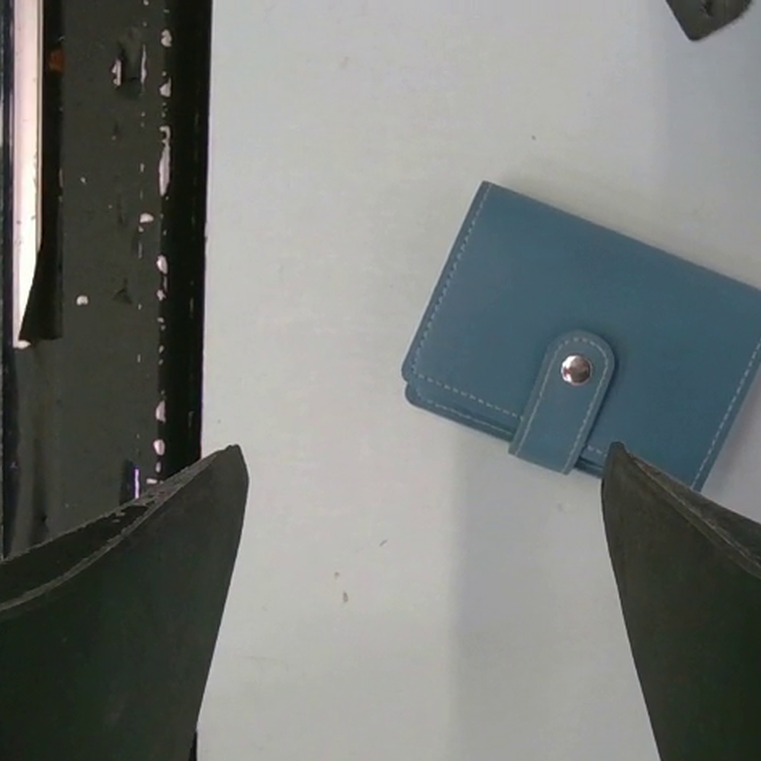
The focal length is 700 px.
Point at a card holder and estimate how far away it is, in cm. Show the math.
Pixel: (590, 345)
Edge pixels: (434, 291), (736, 412)
Size in the image = sqrt((736 - 434)^2 + (412 - 291)^2) = 325 px
True size: about 10.3 cm
Distance from the camera = focal length * true size / size in the image = 700 * 10.3 / 325 = 22.2 cm
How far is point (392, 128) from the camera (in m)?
0.245
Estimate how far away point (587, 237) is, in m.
0.222
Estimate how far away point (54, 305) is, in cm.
25.6
